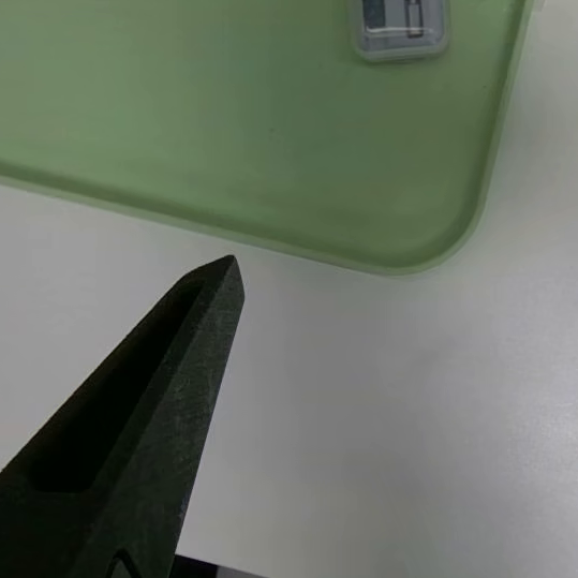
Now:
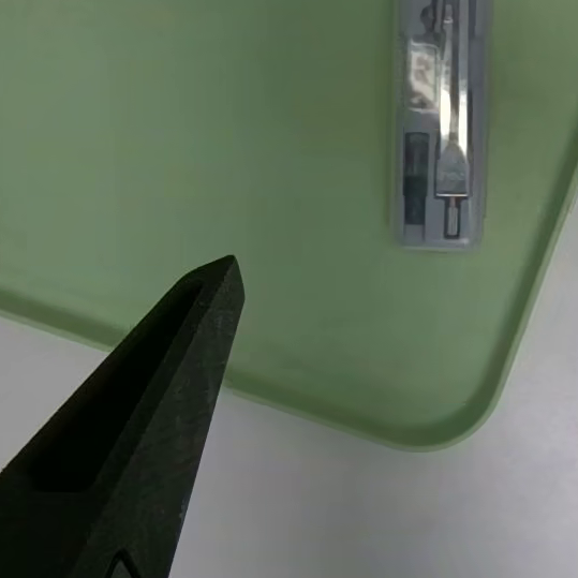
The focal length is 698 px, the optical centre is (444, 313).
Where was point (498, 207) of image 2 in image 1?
[461, 6]
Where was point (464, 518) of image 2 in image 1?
[460, 345]
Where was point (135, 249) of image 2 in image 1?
[102, 93]
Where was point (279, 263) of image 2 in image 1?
[245, 91]
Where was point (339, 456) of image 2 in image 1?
[325, 290]
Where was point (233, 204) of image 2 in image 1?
[194, 35]
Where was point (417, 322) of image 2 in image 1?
[391, 138]
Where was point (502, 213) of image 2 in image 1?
[467, 13]
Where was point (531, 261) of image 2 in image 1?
[502, 60]
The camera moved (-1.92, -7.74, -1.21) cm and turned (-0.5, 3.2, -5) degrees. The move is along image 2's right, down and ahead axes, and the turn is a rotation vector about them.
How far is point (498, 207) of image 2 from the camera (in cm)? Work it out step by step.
Same point in image 1: (461, 6)
Lens distortion: small
With the camera's turn undone = (461, 6) rotated by (0.5, -3.2, 5) degrees = (449, 0)
Parallax in y = 0 - 207 = -207 px
Pixels from centre = 0 - 313 = -313 px
Depth = (focal length * move down - pixels from centre * move ahead) / parallax = (698 * (-7.74) - (-313) * (-1.21)) / (-207) = (-5402.52 - 378.73) / (-207) = -5781.25 / (-207) = 27.9 cm
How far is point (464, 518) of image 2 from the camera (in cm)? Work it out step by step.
Same point in image 1: (460, 345)
Lens distortion: small
With the camera's turn undone = (460, 345) rotated by (0.5, -3.2, 5) degrees = (418, 338)
Parallax in y = 338 - 518 = -180 px
Pixels from centre = 338 - 313 = 25 px
Depth = (focal length * move down - pixels from centre * move ahead) / parallax = (698 * (-7.74) - 25 * (-1.21)) / (-180) = (-5402.52 - (-30.25)) / (-180) = -5372.27 / (-180) = 29.8 cm
